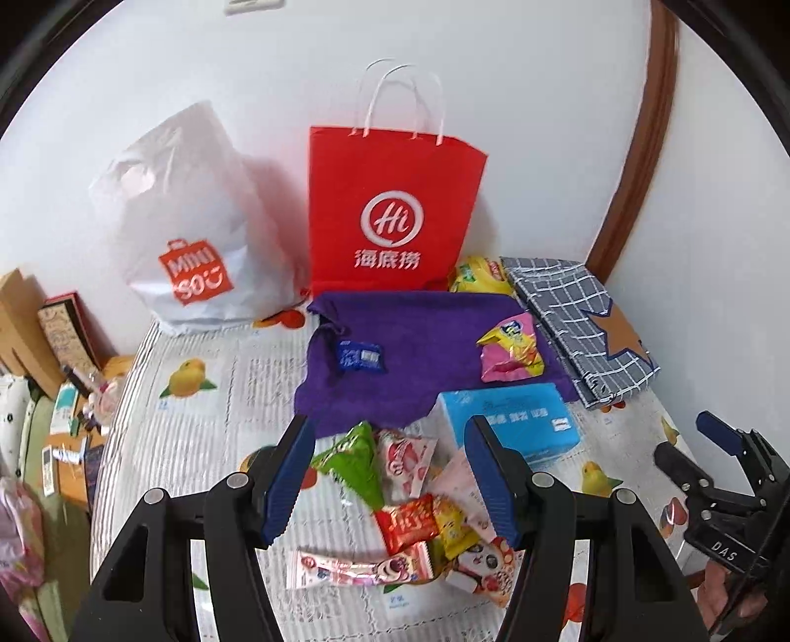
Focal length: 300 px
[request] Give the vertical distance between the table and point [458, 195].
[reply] 196 mm
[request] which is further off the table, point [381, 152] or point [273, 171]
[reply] point [381, 152]
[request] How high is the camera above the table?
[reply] 293 mm
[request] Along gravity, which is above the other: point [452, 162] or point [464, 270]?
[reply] point [452, 162]
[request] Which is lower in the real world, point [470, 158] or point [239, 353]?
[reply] point [239, 353]
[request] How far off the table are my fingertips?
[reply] 179 mm
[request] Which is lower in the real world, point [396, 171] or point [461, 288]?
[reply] point [461, 288]
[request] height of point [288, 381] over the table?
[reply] 0 mm
